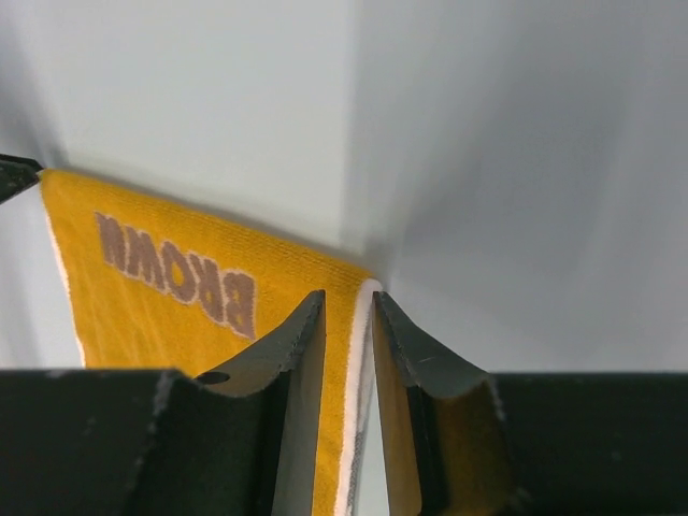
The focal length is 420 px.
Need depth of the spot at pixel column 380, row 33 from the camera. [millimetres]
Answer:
Around 154mm
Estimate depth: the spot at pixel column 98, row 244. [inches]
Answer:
Around 11.0in
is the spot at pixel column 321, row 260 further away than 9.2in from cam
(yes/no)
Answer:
No
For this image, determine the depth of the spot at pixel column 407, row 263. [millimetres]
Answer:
Around 171mm
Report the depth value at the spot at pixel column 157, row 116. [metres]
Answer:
Around 0.231m
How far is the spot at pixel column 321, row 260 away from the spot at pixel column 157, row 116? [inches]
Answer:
Around 5.1in
